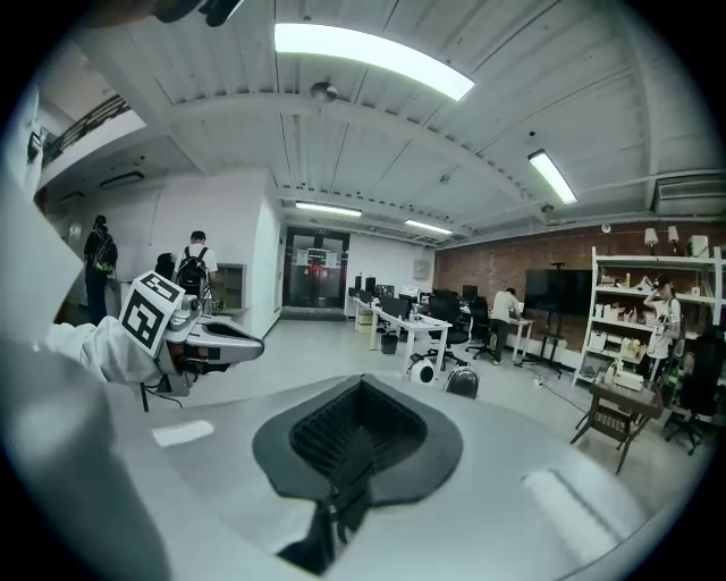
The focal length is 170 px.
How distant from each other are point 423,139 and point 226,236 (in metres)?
2.57

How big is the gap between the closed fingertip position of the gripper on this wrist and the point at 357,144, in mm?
2296

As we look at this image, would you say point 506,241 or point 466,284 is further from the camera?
point 466,284

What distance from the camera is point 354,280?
4.62 meters

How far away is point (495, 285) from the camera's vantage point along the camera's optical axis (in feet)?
10.85

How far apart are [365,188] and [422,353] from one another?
299.5 centimetres

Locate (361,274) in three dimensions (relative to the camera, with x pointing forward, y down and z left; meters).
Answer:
(4.658, -0.467, 0.111)

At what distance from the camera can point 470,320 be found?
3409 mm

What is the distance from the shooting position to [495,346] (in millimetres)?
2277

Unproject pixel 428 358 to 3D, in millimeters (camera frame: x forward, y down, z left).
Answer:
(2585, 1097, -1028)

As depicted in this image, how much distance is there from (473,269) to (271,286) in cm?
465.7

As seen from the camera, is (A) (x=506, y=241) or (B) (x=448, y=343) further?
(A) (x=506, y=241)

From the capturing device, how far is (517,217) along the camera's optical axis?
253.1 cm

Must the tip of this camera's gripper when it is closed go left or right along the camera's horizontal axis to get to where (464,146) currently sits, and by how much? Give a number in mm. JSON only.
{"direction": "right", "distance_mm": 1103}

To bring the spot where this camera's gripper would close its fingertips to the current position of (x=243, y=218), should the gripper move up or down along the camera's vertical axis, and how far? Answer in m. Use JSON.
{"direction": "up", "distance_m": 1.017}

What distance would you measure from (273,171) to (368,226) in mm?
2619

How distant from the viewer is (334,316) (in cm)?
452.1

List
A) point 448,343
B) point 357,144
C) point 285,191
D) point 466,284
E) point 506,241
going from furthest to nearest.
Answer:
point 466,284, point 506,241, point 285,191, point 448,343, point 357,144

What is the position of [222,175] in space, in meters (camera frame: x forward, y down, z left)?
(1.702, -1.635, 2.010)

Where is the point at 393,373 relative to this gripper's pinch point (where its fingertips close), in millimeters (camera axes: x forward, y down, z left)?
(1981, 1035, -370)

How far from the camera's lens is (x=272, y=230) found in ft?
8.92

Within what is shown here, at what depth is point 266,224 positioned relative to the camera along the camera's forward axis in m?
2.30

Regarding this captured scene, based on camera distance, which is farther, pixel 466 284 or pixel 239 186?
pixel 466 284

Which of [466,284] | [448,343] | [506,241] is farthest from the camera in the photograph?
[466,284]

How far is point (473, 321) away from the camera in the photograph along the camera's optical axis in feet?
9.47

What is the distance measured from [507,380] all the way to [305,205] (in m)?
3.96

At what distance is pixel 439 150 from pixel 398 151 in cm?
51.9
